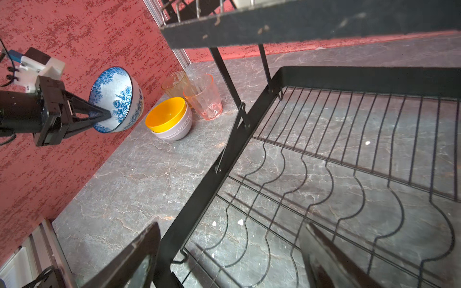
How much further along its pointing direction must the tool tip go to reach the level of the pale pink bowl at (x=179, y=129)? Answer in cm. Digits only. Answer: 30.6
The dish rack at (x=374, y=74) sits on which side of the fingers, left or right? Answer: right
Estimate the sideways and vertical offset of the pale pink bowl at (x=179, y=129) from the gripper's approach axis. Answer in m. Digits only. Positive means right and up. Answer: -0.114, -0.071
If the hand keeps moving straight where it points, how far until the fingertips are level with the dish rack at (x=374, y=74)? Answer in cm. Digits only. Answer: 21.5
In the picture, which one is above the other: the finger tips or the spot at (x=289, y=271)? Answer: the finger tips
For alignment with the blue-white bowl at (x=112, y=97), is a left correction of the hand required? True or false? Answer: true
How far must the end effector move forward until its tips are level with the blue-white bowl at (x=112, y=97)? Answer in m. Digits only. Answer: 0.276
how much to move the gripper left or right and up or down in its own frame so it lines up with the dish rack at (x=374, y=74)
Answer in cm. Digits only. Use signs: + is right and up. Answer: 24.2, 5.8
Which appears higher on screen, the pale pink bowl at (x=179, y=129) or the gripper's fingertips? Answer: the pale pink bowl at (x=179, y=129)
